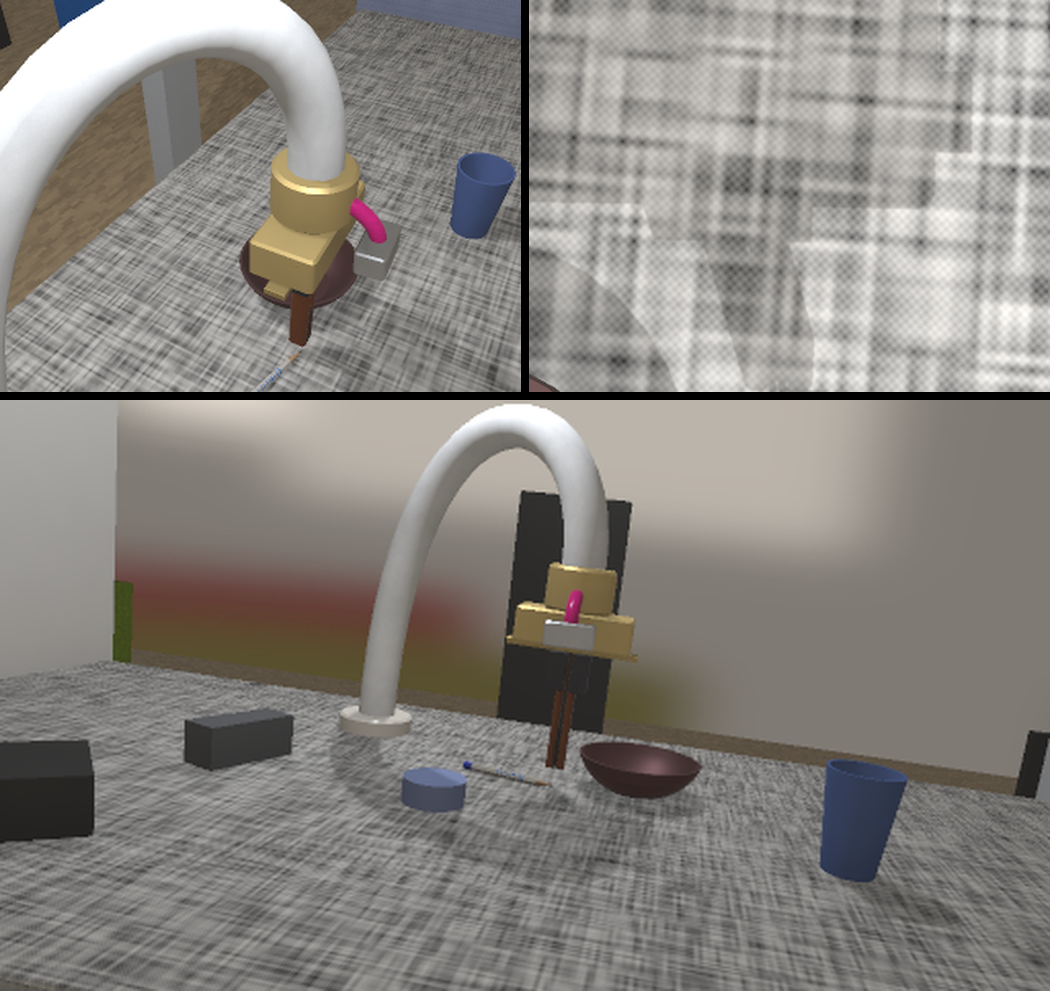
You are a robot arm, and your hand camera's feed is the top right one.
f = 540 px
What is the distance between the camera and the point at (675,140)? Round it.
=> Approx. 6 in
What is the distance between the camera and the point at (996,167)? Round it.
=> Approx. 6 in
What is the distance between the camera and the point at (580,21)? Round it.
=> Approx. 6 in
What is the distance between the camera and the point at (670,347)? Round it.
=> Approx. 6 in
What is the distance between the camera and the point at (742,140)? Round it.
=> Approx. 6 in
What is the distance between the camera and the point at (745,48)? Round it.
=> Approx. 6 in
